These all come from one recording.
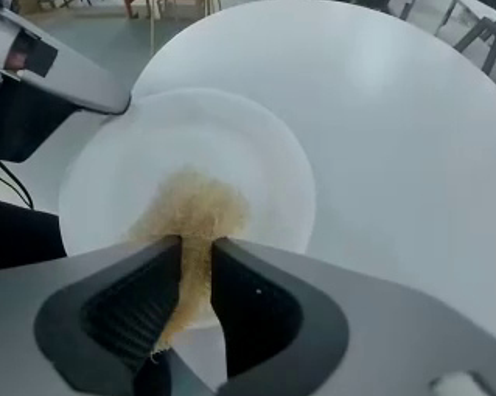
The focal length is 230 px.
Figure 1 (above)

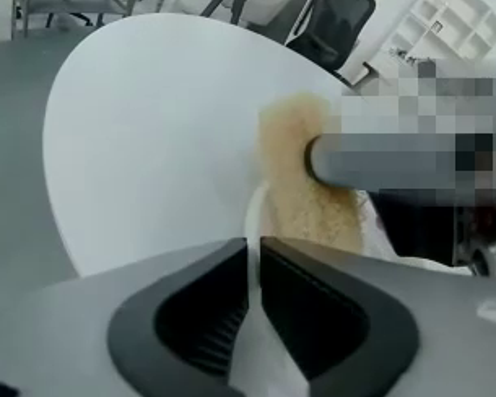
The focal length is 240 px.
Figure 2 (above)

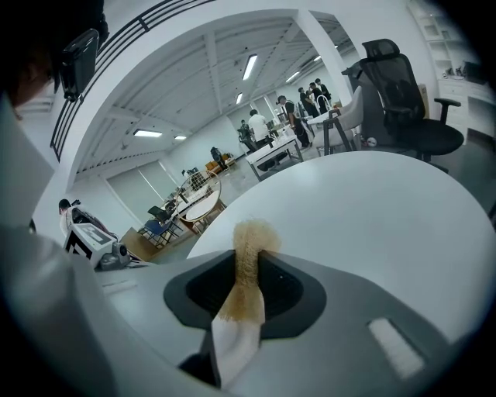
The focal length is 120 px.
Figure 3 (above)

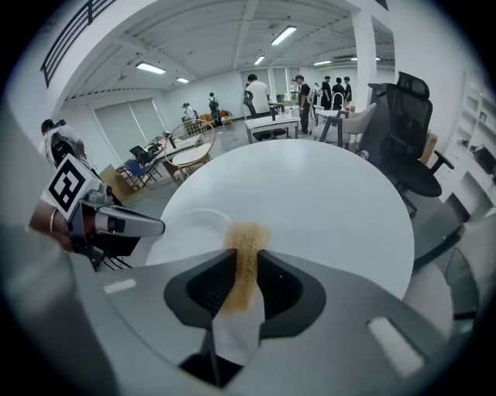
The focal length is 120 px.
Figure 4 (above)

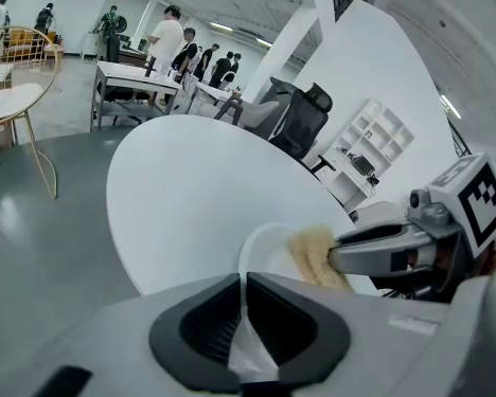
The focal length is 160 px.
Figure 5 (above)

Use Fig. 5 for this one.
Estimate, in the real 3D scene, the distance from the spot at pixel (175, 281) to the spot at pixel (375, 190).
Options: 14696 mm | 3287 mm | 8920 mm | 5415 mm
3287 mm
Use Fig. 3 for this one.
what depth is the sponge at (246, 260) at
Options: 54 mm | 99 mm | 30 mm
99 mm
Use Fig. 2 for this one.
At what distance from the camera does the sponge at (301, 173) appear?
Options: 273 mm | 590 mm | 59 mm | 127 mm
127 mm
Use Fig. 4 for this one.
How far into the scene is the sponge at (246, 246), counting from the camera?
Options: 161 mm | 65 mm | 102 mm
102 mm
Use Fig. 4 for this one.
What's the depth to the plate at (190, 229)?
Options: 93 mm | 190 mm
190 mm
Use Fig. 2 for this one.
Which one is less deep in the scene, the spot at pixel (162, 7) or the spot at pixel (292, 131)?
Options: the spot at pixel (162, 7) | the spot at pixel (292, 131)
the spot at pixel (292, 131)
